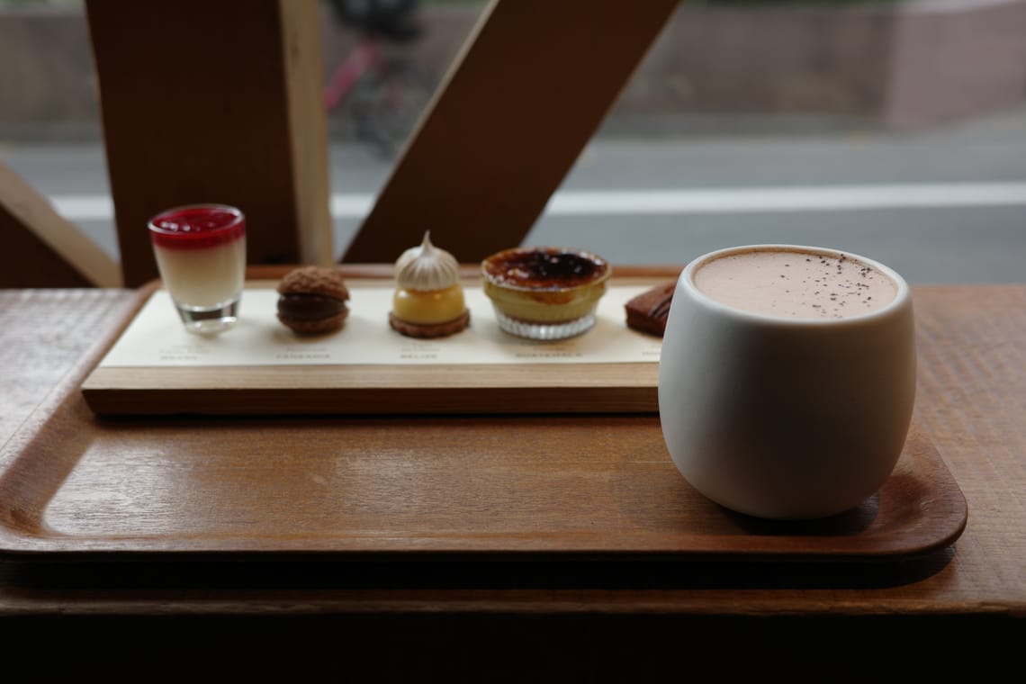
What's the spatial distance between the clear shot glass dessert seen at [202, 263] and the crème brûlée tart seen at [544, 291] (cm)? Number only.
14.8
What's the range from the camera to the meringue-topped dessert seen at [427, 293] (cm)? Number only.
61.7
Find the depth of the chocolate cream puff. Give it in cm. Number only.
62.0
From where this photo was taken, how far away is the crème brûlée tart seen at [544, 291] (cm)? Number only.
60.0
